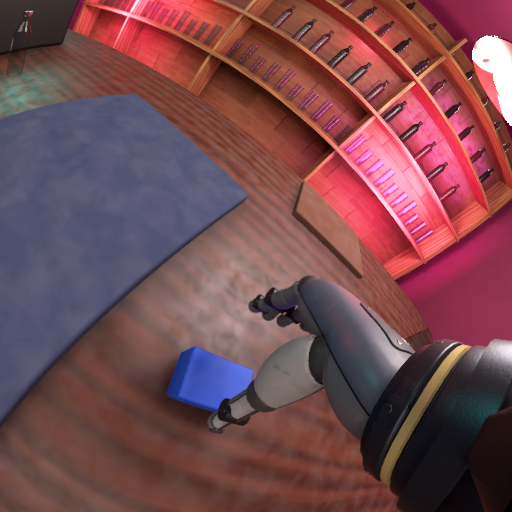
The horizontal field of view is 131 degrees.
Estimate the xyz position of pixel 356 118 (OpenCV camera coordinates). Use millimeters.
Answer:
(921, -1260, 1645)

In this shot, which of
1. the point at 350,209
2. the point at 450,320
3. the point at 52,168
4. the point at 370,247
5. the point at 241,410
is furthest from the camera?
the point at 370,247

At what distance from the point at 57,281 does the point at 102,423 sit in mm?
157

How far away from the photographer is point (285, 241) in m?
0.524

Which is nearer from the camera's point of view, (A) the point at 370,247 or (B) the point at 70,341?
(B) the point at 70,341

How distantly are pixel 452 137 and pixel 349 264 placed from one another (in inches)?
72.95

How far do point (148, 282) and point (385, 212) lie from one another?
2458 millimetres

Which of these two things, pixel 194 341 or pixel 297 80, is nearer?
pixel 194 341

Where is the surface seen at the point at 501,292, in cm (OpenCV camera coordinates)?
(218.2, 32.4, 110.6)

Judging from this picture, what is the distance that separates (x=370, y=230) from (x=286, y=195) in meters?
2.035

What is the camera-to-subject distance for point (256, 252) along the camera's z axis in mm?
439

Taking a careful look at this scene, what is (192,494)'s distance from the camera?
145 mm

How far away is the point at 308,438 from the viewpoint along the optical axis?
27.5cm

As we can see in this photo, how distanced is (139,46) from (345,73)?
2.290 meters

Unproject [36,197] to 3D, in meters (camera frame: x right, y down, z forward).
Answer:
(-0.283, -0.075, 0.183)

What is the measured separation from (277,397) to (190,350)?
0.506ft

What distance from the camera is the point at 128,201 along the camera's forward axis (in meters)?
0.279

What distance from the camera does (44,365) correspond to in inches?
4.88

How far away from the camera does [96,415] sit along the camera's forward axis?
0.148 meters

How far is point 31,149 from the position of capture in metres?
0.193

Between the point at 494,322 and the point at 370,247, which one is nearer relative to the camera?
the point at 494,322

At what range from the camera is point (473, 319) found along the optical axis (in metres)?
1.269

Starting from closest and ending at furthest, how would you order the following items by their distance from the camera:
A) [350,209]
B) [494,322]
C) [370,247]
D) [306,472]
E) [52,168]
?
1. [52,168]
2. [306,472]
3. [494,322]
4. [350,209]
5. [370,247]
